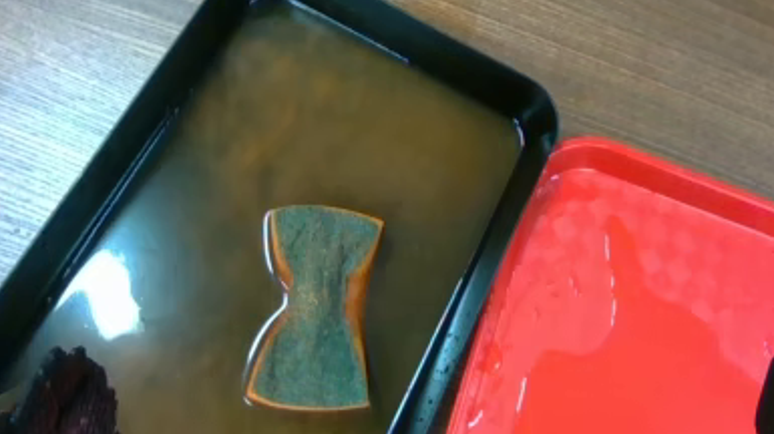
depth at the orange-edged green sponge (inches) = 11.6
the orange-edged green sponge lateral offset from jaws (inches) = left: 2.2
